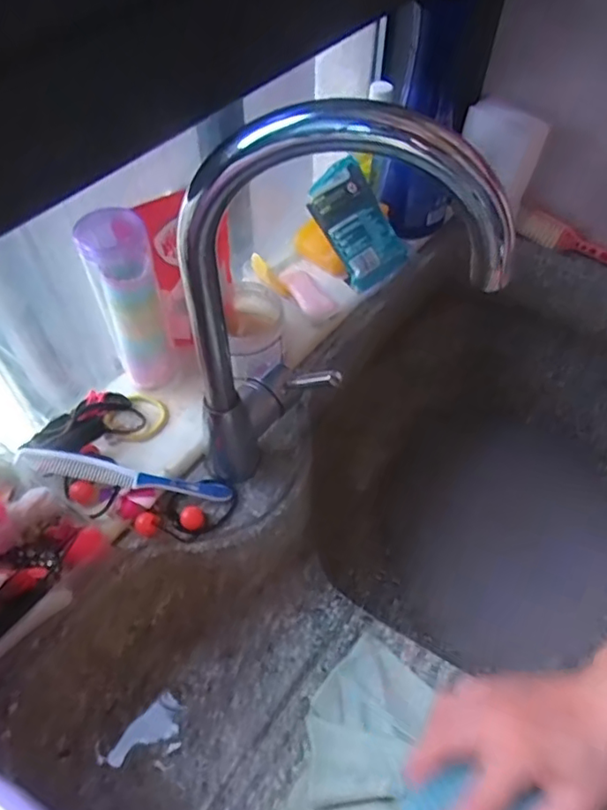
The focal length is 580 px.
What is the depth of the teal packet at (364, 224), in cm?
66.8
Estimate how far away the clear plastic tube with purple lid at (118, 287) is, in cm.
53.0
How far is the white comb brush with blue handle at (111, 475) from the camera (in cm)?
51.5
